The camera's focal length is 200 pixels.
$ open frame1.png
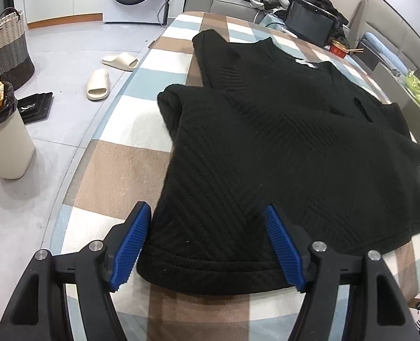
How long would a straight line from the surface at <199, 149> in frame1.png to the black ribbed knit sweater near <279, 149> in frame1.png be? ~8.3 cm
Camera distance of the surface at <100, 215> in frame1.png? Roughly 14.1 cm from the viewpoint.
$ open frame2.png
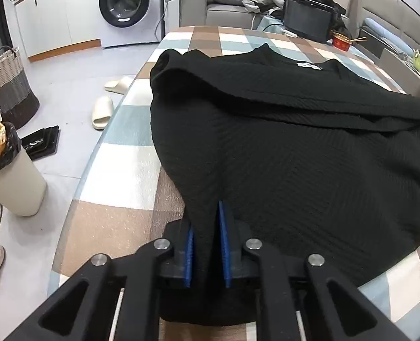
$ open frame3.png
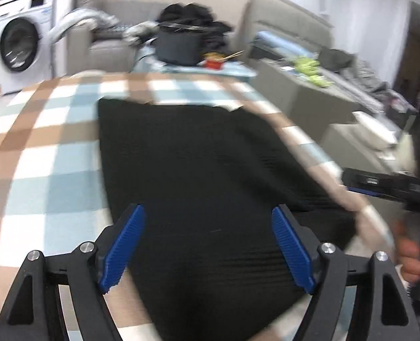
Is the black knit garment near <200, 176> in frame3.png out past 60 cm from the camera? no
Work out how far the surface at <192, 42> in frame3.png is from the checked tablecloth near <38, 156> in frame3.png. Around 94.7 cm.
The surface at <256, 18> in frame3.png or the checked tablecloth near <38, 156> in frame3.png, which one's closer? It's the checked tablecloth near <38, 156> in frame3.png.
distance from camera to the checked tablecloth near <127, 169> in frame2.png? It's 18.6 cm away.
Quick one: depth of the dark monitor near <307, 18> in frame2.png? Close to 73.7 cm.
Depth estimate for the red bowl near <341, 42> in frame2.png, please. I'd say 76.7 cm.
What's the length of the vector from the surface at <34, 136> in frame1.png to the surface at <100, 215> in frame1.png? Estimated: 95.2 cm.
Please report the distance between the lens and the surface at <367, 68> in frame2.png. Close to 41.9 cm.
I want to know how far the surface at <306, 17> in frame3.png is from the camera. Close to 260.4 cm.
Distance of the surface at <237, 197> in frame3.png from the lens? 26.7 cm or so.
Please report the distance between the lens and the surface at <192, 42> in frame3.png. Approximately 90.7 cm.
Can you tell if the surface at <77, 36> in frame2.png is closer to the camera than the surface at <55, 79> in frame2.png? no
